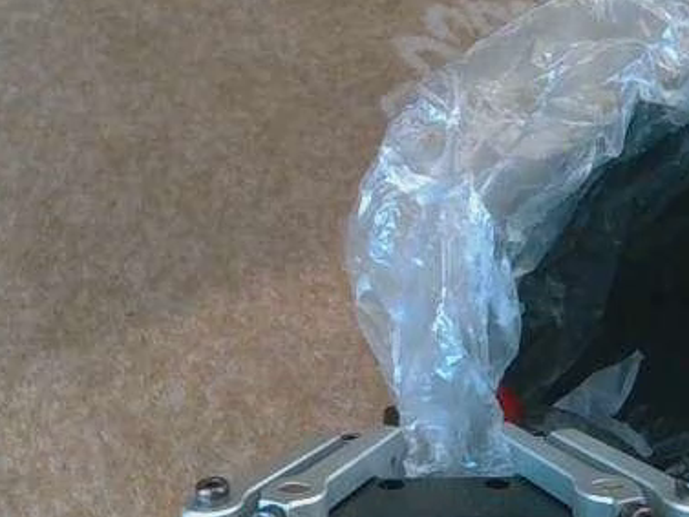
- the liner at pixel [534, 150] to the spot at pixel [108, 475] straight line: 32 cm
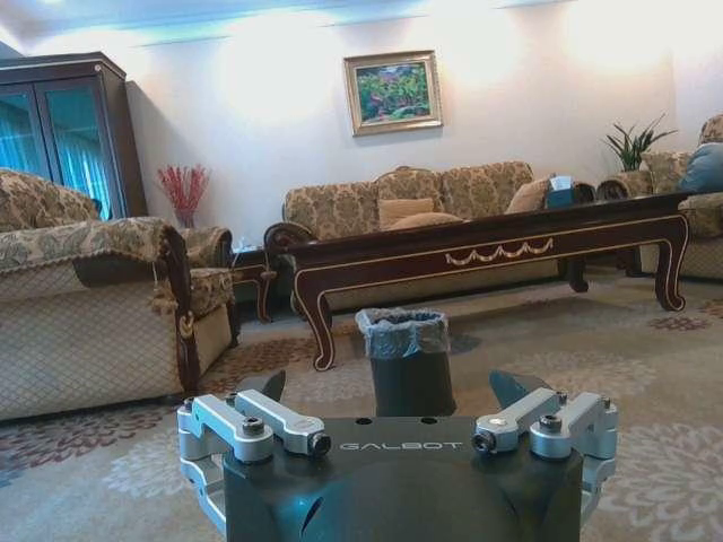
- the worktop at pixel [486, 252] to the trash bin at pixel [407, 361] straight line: 84 cm
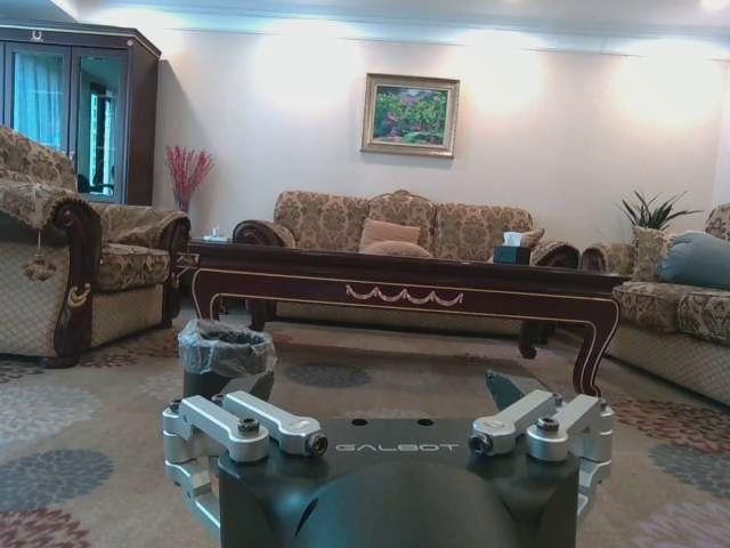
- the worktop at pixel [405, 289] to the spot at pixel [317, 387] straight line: 51 cm
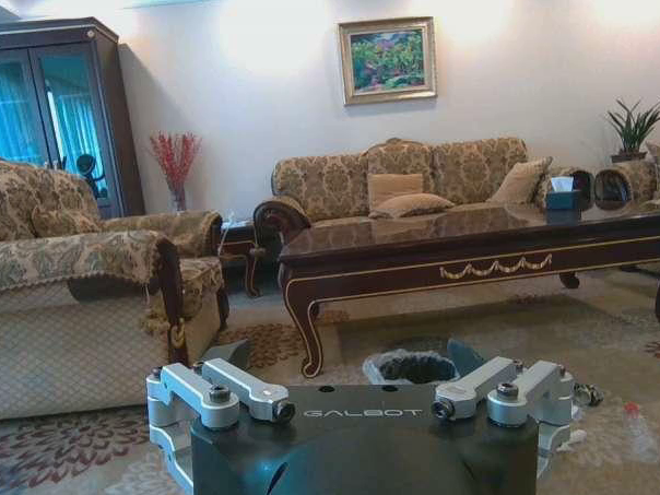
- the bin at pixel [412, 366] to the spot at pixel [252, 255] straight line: 190 cm
